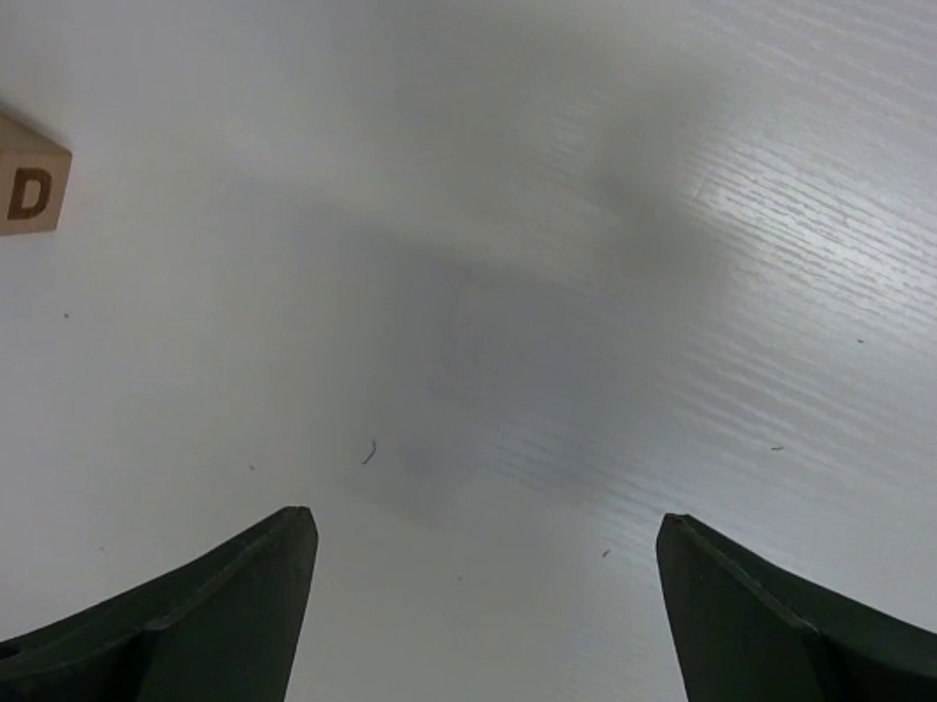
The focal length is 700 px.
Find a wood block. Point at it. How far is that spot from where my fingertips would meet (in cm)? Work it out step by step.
Where the fingertips would meet: pixel (479, 532), depth ≈ 14.9 cm
Wood block: pixel (30, 175), depth ≈ 22.5 cm
Ahead = object depth − fingertip depth = 22.5 − 14.9 = 7.6 cm
Right of the fingertips ≈ -14.8 cm
Down from the fingertips ≈ -10.5 cm
Total distance = √(ahead² + right² + down²) = √(7.6² + (-14.8)² + (-10.5)²) = 19.7 cm
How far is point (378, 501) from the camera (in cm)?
25.6
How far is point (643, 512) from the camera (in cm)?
23.6
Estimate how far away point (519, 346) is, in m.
0.225
